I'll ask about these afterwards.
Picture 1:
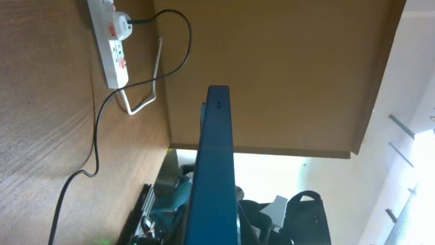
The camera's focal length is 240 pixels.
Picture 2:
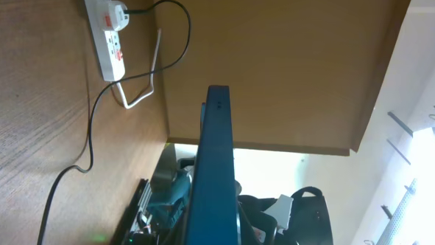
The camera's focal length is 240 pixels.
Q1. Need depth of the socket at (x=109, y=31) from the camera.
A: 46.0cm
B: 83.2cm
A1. A

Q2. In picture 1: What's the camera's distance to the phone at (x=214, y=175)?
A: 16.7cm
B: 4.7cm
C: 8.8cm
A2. C

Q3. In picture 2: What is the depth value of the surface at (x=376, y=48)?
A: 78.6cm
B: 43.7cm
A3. A

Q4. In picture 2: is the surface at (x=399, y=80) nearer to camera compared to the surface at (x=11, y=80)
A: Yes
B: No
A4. B

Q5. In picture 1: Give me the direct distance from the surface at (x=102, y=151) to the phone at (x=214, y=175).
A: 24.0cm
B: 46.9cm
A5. B

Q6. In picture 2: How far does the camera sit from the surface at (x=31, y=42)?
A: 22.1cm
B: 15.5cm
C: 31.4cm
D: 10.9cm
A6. C

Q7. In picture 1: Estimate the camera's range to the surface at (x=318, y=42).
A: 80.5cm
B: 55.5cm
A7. A

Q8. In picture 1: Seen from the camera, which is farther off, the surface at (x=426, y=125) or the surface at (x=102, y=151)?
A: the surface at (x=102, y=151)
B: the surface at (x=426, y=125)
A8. B

